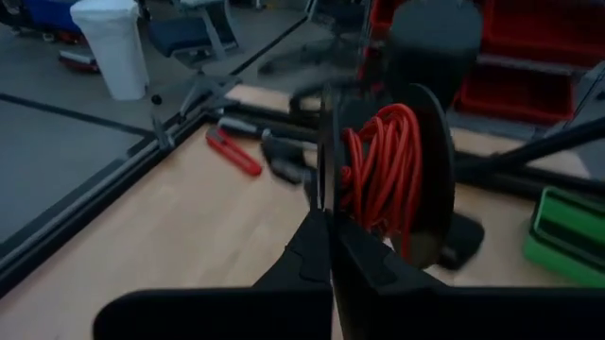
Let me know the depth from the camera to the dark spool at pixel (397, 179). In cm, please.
10.6 centimetres

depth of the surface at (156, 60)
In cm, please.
278.2 centimetres

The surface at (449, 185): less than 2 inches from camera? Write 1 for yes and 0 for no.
0

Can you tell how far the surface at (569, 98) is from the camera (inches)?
61.1 inches

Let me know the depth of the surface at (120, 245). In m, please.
0.384 metres

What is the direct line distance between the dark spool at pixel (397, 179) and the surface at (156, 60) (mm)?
3185 millimetres

